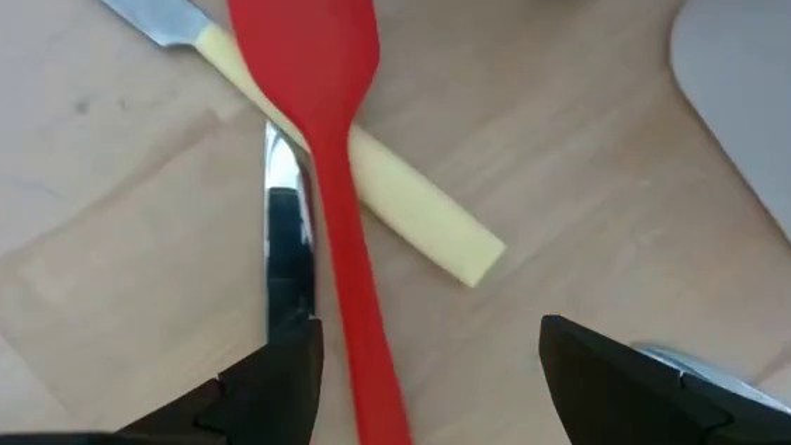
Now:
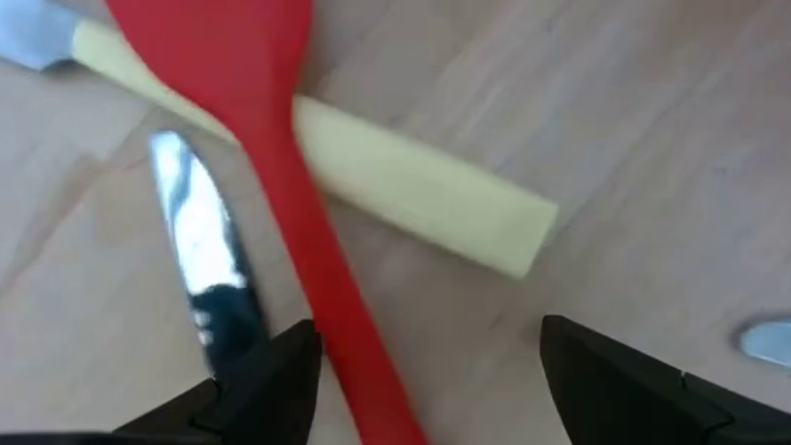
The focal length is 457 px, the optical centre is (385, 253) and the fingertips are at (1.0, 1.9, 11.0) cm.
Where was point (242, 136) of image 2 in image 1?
[311, 143]
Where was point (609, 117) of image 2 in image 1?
[568, 195]
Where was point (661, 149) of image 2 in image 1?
[596, 224]
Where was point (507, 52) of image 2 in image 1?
[513, 136]
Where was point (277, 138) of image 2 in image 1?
[336, 152]
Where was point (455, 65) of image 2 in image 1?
[475, 137]
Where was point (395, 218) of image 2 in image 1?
[402, 230]
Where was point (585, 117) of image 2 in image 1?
[552, 192]
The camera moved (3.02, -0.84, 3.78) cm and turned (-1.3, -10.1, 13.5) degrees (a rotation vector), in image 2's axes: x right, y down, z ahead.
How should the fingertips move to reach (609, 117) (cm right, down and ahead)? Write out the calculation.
Match in image 1: (568, 195)
Lens distortion: small
Without the rotation = (568, 195) rotated by (1.3, 10.1, -13.5) degrees = (647, 124)
Shift in x = 647 - 609 = 38 px
Pixels from centre = 647 - 385 = 262 px
Depth = (focal length * move right - pixels from centre * move ahead) / shift = (457 * 3.02 - 262 * 3.78) / 38 = (1380.14 - 990.36) / 38 = 389.78 / 38 = 10.3 cm
Right of the camera = (x - centre x) * depth / focal length = (609 - 385) * 10.3 / 457 = 5.0 cm
Down from the camera = (y - centre y) * depth / focal length = (117 - 253) * 10.3 / 457 = -3.1 cm
From the fingertips = (right, down, depth) - fingertips = (5.0, -3.1, 10.3) - (1.0, 1.9, 11.0) = (4.0, -5.0, -0.7) cm
Between the fingers? no
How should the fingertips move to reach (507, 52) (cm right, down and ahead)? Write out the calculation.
Match in image 1: (513, 136)
Lens distortion: small
Without the rotation = (513, 136) rotated by (1.3, 10.1, -13.5) degrees = (570, 79)
Shift in x = 570 - 507 = 63 px
Pixels from centre = 570 - 385 = 185 px
Depth = (focal length * move right - pixels from centre * move ahead) / shift = (457 * 3.02 - 185 * 3.78) / 63 = (1380.14 - 699.3) / 63 = 680.84 / 63 = 10.8 cm
Right of the camera = (x - centre x) * depth / focal length = (507 - 385) * 10.8 / 457 = 2.9 cm
Down from the camera = (y - centre y) * depth / focal length = (52 - 253) * 10.8 / 457 = -4.8 cm
From the fingertips = (right, down, depth) - fingertips = (2.9, -4.8, 10.8) - (1.0, 1.9, 11.0) = (1.9, -6.7, -0.2) cm
Between the fingers? no
